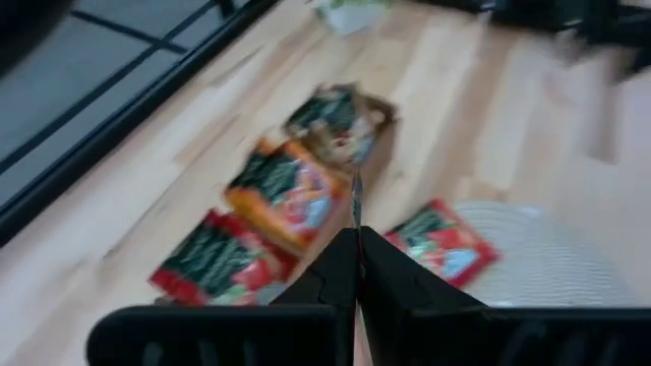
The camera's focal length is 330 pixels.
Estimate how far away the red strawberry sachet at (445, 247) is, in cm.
26.2
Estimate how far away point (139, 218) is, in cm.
31.9
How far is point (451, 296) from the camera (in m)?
0.062
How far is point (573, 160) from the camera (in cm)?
33.2
